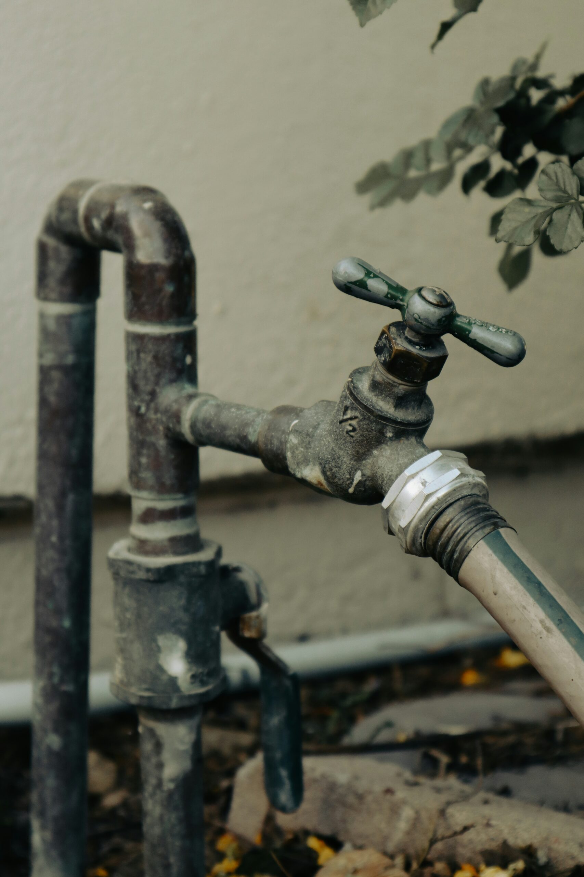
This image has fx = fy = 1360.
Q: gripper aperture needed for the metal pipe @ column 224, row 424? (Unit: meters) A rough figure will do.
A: About 0.02m
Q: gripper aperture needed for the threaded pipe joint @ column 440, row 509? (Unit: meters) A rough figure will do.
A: About 0.04m
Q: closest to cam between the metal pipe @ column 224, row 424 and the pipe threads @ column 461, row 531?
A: The pipe threads
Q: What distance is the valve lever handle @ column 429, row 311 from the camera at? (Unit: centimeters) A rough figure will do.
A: About 49cm
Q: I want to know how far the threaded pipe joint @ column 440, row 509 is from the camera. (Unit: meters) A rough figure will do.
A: About 0.50m
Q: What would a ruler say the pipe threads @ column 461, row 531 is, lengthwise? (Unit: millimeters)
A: About 28mm
